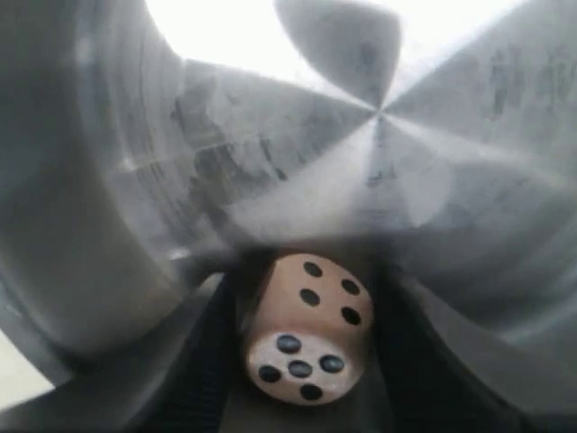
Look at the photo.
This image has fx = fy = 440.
### So how far away from us is the die located at column 306, row 329 in this picture (centimeters)? Format: JSON
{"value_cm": 10.4}

### I want to know how far pixel column 187, row 87 is from the camera. Report lengths in centimeters. Format: JSON
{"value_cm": 11.8}

### I'd like the distance from the camera to pixel column 415, row 298. Report lengths in centimeters. Format: JSON
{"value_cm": 9.6}

### Guess how far pixel column 46, row 224 is from the lens. Report lengths in centimeters. Format: JSON
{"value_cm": 10.7}

### Pixel column 165, row 161 — depth (centimeters)? Format: JSON
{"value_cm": 12.5}

### At what distance from the camera does pixel column 265, row 115 appear (centimeters)? Format: JSON
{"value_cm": 11.8}

### Quick one: depth of pixel column 396, row 358 (centimeters)? Format: JSON
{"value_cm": 10.0}

### Say whether pixel column 419, row 168 is located less than 8.9 cm from the camera that shot this. Format: JSON
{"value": false}

